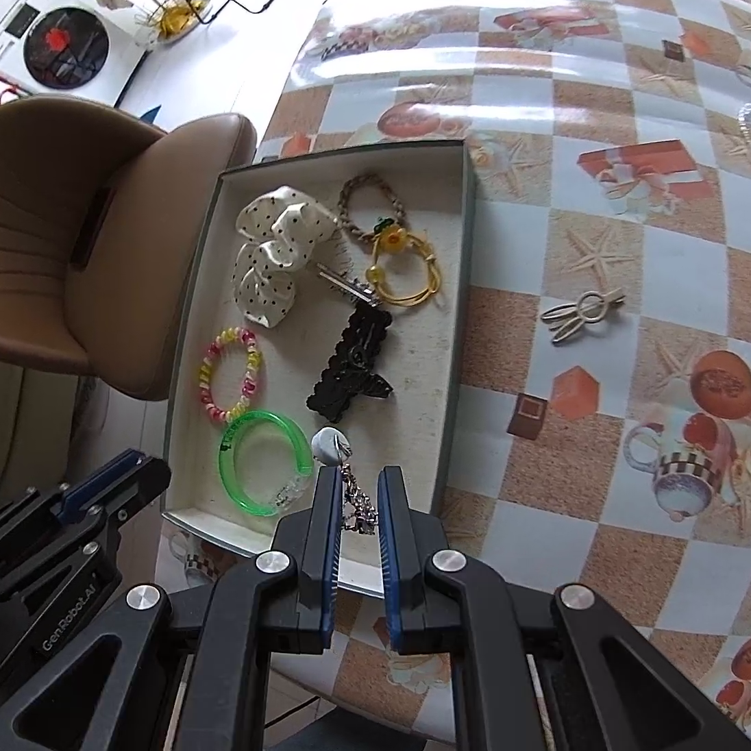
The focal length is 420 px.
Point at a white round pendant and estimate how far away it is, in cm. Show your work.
Location: (329, 446)
Opposite edges: (316, 433), (345, 463)
Size in pixels = √((345 − 316)² + (463 − 433)²) = 42 px
Physical size ≈ 1.3 cm
Depth = focal length × physical size / size in pixels = 420 × 1.3 / 42 = 13.0 cm
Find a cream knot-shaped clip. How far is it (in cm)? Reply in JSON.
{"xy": [580, 312], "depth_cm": 22.5}
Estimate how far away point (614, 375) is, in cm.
21.7
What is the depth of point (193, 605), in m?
0.067
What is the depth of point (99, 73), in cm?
141.1
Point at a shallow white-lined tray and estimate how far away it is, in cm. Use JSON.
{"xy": [454, 318], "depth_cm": 22.7}
